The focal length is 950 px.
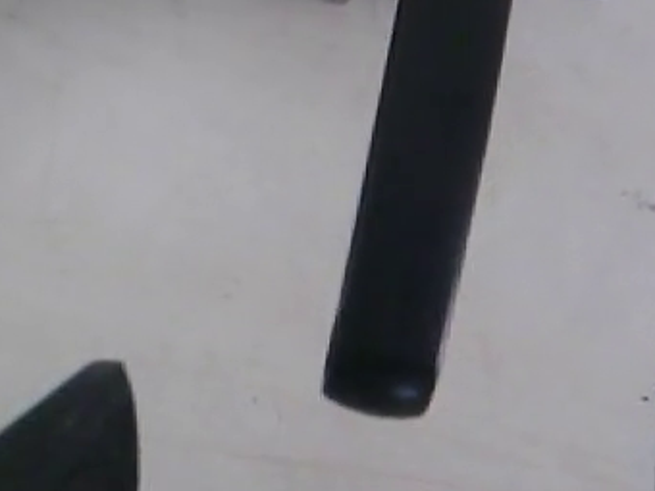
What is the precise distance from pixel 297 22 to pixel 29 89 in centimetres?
6.4

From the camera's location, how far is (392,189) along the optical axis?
15.0cm

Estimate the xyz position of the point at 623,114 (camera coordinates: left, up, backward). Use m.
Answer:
(-0.074, 0.032, -0.230)

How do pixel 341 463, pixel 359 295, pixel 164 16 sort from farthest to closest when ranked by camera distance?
pixel 164 16
pixel 341 463
pixel 359 295

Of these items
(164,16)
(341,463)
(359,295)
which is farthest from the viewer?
(164,16)

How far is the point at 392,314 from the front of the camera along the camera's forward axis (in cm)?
14.5

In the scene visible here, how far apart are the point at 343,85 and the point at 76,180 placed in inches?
2.57

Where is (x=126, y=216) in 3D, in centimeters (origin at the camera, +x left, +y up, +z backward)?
(4.5, 0.7, -21.8)

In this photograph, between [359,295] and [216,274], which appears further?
[216,274]

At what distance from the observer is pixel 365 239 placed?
14.9cm

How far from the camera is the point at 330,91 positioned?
0.748 ft

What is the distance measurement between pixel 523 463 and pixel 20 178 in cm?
12.8

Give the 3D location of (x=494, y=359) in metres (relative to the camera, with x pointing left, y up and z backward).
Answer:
(-0.038, -0.026, -0.215)

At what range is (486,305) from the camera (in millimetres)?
218

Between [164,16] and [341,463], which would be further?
[164,16]

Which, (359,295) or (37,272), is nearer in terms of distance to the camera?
(359,295)

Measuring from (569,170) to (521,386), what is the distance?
0.053 m

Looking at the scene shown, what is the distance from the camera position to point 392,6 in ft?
0.766

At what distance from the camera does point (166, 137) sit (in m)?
0.223

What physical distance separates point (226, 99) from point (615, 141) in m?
0.095

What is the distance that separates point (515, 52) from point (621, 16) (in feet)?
0.101

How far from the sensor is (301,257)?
0.218 metres

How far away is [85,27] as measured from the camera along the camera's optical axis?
8.98 inches
